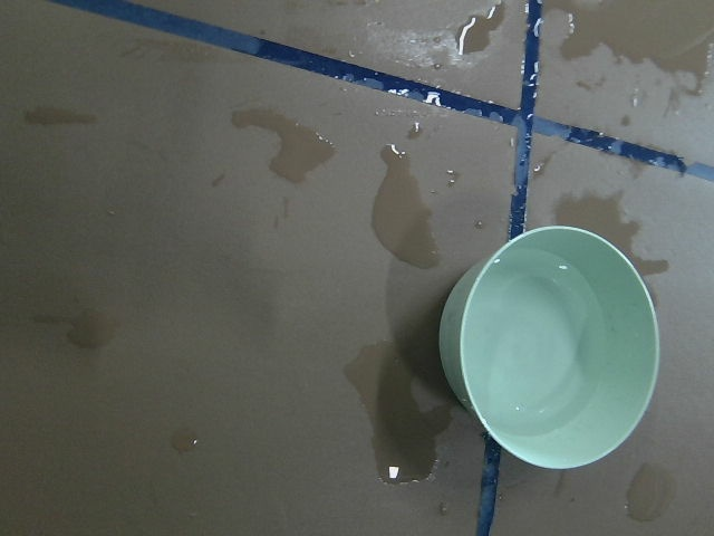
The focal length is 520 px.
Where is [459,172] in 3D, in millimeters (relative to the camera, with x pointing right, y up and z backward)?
(57, 56, -294)

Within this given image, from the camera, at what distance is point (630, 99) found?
0.33 m

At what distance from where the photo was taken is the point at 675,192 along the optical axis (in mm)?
342

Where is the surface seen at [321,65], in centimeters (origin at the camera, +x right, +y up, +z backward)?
(-1.9, 10.8, -27.2)

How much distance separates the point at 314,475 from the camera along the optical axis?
0.26 meters

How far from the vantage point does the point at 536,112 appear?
0.31 metres

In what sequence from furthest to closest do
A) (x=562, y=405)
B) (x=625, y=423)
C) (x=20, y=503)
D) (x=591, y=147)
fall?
(x=591, y=147), (x=562, y=405), (x=625, y=423), (x=20, y=503)

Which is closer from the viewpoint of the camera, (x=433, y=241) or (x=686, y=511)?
(x=433, y=241)

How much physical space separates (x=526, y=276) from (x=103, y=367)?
0.22 m

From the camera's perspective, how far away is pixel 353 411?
0.27 m

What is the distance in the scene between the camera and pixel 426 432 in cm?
27.9

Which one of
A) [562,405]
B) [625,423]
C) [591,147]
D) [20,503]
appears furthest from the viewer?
[591,147]

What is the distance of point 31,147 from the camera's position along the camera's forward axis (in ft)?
0.75

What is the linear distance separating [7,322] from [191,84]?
136mm

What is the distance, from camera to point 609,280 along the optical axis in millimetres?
283

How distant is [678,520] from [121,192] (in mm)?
381

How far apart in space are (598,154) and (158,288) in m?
0.27

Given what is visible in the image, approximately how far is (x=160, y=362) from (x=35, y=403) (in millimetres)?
53

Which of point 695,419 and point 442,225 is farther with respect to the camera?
point 695,419

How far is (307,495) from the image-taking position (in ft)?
0.85

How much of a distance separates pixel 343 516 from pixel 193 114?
0.21 m

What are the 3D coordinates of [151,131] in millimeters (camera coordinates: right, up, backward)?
(-97, 66, -244)
